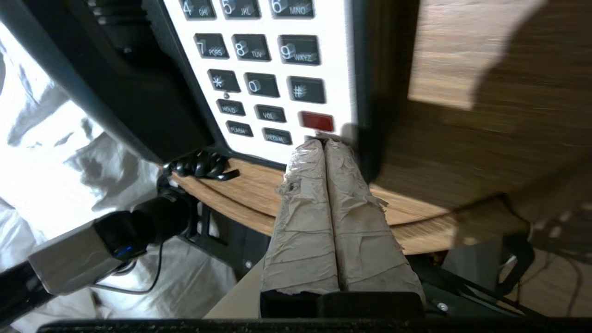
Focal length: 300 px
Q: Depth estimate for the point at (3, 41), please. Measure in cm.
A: Roughly 42.9 cm
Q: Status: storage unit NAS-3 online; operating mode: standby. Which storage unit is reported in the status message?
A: NAS-3
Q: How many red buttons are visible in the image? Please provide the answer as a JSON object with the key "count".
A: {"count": 1}
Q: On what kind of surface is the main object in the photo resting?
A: A wooden surface
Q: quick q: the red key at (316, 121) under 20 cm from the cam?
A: Yep
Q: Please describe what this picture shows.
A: A gripper with tape-wrapped fingers is positioned at the lower edge of a desk telephone that rests on a wooden surface, with white fabric visible to the left.
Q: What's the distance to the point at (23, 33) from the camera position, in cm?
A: Roughly 11.0 cm
